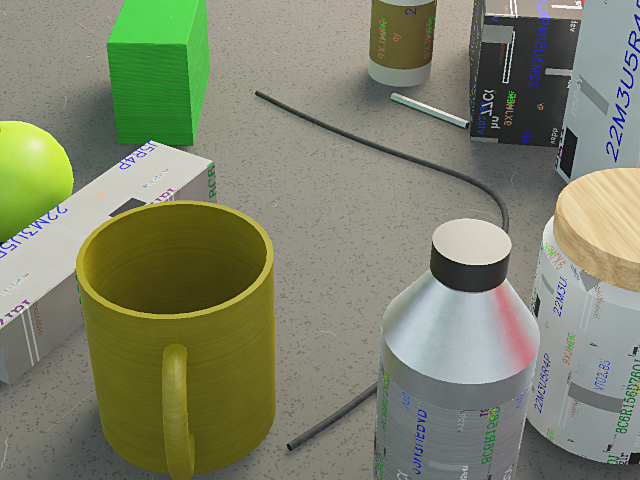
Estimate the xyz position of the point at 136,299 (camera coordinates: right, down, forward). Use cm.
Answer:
(-9.3, 3.0, 50.8)

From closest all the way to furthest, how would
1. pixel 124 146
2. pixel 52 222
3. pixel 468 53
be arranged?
pixel 52 222 < pixel 124 146 < pixel 468 53

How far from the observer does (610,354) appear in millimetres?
440

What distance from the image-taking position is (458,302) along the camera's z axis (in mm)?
383

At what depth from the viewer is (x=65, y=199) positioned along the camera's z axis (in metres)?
0.61

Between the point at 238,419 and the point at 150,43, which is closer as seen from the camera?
the point at 238,419

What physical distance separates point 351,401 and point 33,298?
17.2cm

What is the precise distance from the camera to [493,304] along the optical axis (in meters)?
0.38

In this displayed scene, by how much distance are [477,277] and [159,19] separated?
1.333ft

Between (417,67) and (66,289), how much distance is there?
0.37 m

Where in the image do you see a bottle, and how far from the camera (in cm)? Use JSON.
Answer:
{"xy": [455, 364], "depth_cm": 38.4}

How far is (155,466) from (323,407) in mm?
91

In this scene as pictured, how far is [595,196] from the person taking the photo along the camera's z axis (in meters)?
0.46

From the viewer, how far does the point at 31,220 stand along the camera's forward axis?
1.942ft

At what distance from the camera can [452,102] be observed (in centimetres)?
77.6

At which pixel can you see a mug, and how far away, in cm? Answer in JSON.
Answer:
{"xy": [205, 344], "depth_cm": 43.0}

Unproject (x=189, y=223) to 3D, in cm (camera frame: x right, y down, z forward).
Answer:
(-6.4, -0.8, 49.3)

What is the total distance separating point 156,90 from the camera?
692 millimetres

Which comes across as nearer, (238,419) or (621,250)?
(621,250)
